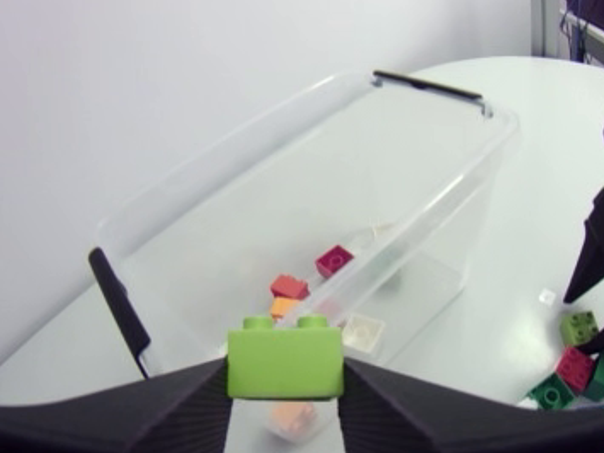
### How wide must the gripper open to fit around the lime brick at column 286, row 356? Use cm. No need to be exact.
2 centimetres

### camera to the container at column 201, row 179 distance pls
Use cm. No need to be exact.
30 centimetres

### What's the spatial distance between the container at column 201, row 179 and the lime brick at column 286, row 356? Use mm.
225 millimetres

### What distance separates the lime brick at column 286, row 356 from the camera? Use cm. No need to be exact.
10 centimetres

